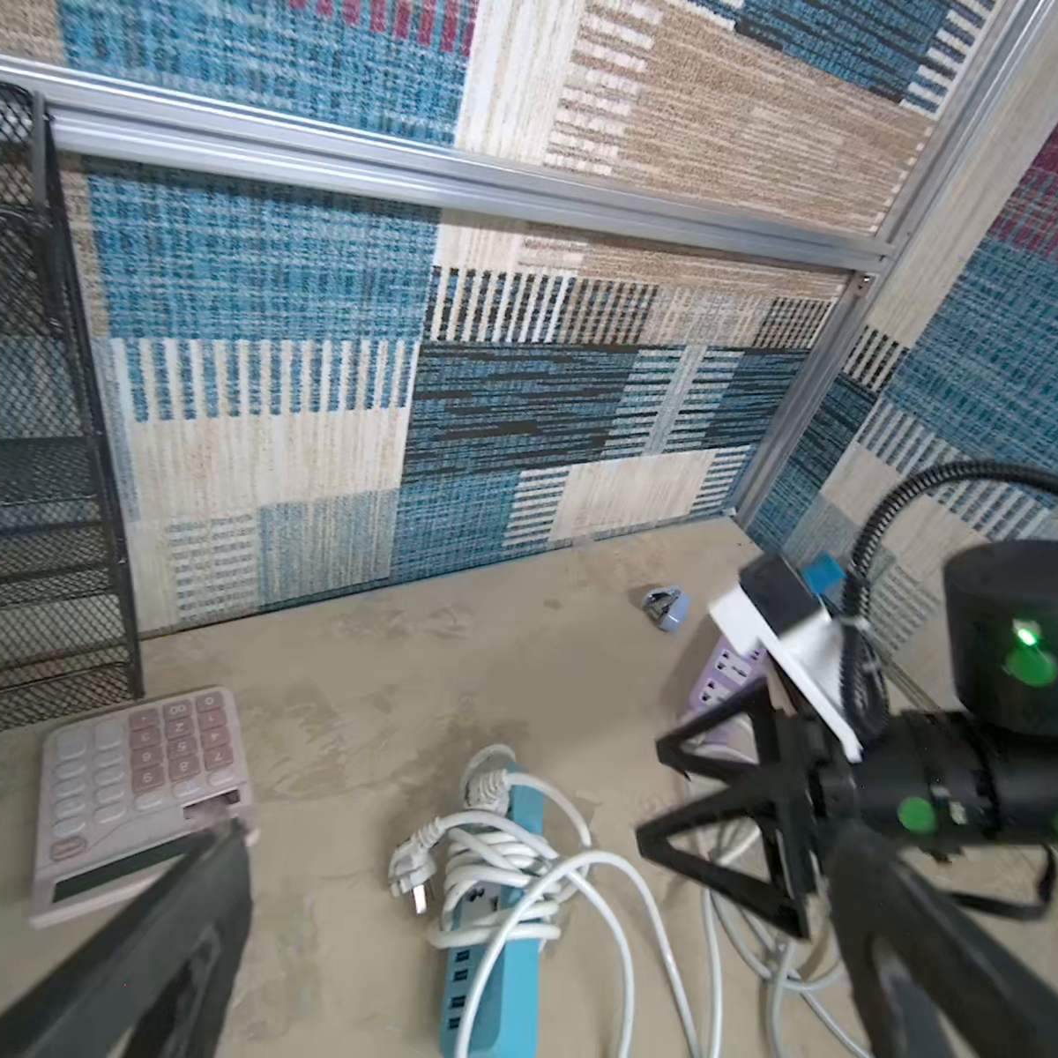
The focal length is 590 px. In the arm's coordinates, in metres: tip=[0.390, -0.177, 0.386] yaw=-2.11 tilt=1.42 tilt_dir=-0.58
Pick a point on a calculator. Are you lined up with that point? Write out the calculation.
Calculator: at (145, 769)
Going straight down, the gripper lands: below the picture
Error right in the picture ≈ -0.198 m
Error up in the picture ≈ 0.190 m
Picture right, in the arm's axes = (cos(yaw), sin(yaw)) = (cos(-2.11), sin(-2.11)) = (-0.513, -0.858)
Picture up, in the arm's axes = (-sin(yaw), cos(yaw)) = (0.858, -0.513)
Move = error right · picture right + error up · picture up = -0.198 · (-0.513, -0.858) + 0.190 · (0.858, -0.513) = (0.265, 0.072) m
Target = tip + move = (0.390, -0.177) + (0.265, 0.072) = (0.655, -0.105) m
Length of the move = √(0.265² + 0.072²) = 0.275 m
Lined up (within 0.02 m)? 0.275 ≥ 0.02, so no
